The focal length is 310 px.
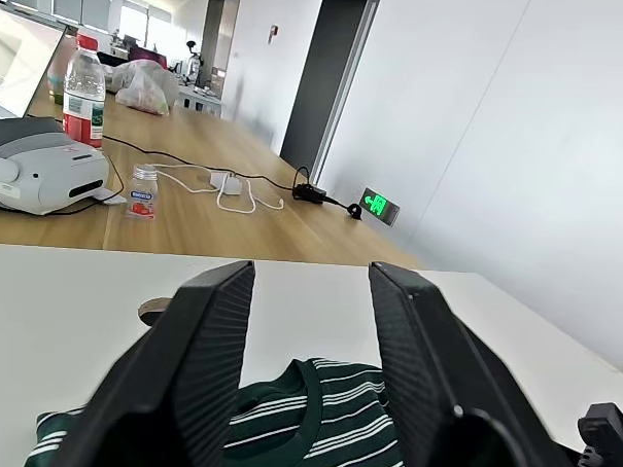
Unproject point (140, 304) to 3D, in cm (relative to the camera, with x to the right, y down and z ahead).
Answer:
(-18.0, 7.6, 33.0)

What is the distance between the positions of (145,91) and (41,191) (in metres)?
1.051

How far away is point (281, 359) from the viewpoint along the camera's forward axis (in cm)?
31.6

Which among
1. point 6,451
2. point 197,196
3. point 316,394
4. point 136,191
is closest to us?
point 6,451

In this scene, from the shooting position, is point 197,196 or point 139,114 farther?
point 139,114

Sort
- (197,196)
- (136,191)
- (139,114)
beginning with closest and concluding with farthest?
(136,191)
(197,196)
(139,114)

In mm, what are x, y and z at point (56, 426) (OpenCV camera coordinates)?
(-156, 118, 186)

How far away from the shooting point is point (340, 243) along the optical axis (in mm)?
705

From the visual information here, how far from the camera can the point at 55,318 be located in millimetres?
282

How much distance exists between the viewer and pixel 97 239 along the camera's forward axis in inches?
16.72

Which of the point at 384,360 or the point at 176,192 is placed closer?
the point at 384,360

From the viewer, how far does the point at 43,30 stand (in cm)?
61.1

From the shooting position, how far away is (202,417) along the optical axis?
0.060 m

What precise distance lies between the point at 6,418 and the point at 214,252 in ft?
1.025

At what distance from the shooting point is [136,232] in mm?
471

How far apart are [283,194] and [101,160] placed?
1.557ft

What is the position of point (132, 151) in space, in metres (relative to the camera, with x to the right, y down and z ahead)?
(-0.435, -0.197, 0.791)

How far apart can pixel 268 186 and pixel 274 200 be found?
0.106m

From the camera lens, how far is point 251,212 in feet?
2.278

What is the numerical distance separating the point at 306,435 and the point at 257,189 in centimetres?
68.7

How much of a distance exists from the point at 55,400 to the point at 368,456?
0.238 m

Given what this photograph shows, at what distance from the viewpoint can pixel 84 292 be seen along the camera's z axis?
32.2 centimetres

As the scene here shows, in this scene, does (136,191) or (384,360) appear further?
(136,191)
